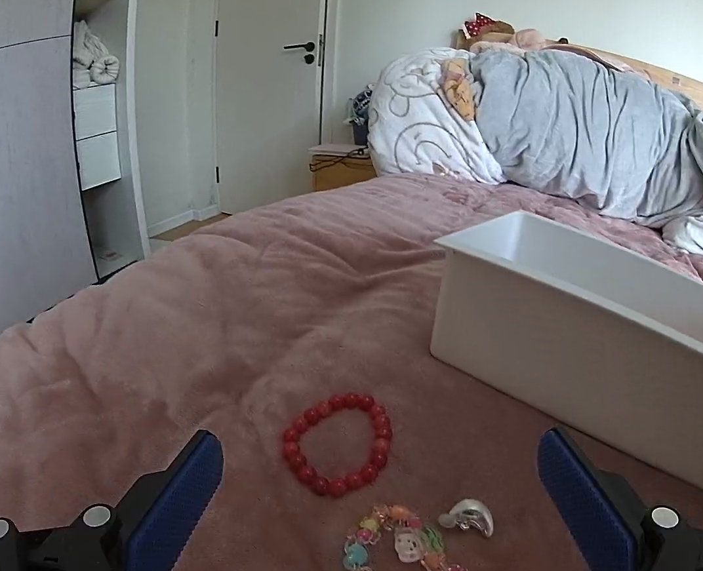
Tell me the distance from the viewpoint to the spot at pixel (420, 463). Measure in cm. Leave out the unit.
21

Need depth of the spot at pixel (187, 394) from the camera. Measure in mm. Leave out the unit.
245

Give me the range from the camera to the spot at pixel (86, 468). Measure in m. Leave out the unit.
0.18

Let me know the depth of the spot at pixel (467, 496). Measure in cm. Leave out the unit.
19

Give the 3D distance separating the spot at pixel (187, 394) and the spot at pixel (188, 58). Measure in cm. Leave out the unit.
241

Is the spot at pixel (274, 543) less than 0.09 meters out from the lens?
nope

